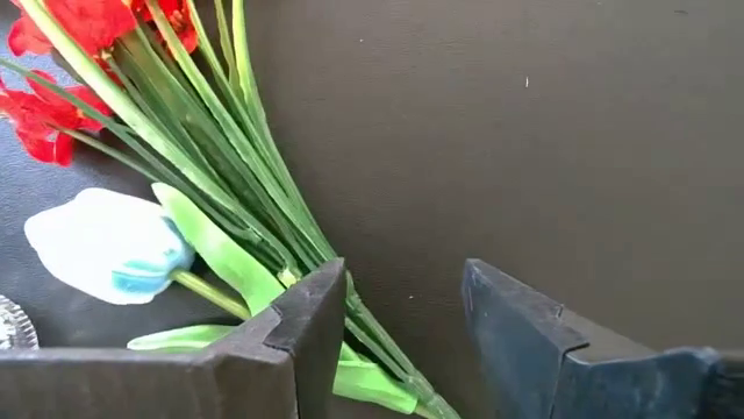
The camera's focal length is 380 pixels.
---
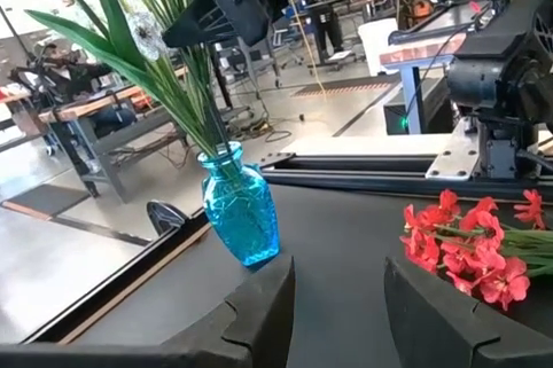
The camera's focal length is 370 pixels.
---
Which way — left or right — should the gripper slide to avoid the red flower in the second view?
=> Left
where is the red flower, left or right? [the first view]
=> Left
